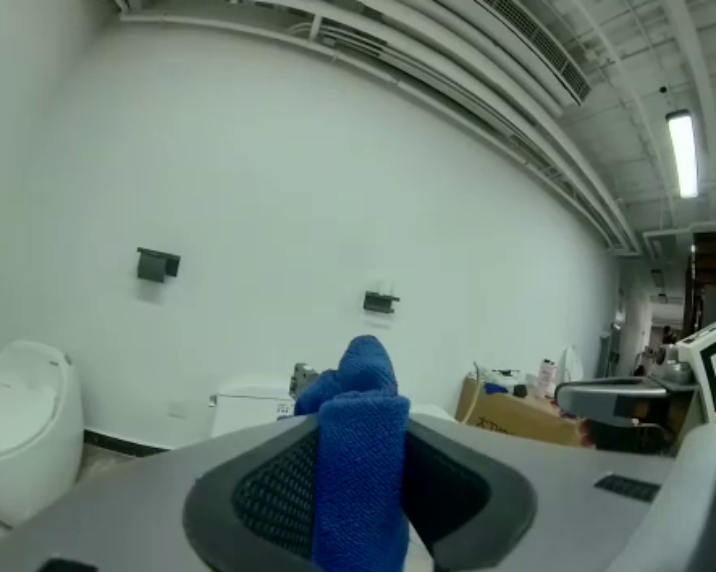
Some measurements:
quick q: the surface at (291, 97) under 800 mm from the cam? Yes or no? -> No
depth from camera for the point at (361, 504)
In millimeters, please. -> 78 mm
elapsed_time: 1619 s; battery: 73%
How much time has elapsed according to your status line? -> The elapsed time is 1619 s.
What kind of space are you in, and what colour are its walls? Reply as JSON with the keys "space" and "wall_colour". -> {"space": "indoor room with toilet fixtures", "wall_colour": "white"}
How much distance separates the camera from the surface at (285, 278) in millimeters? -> 1105 mm
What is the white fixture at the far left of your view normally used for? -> Using the bathroom
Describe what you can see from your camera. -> A blue cloth is held in front of the camera by a dark gripper, with a pale wall behind it. There is a white toilet on the left, and two dark holders are mounted on the wall. On the right is a cardboard box with various items on it, and pipes and a lit lamp run overhead.
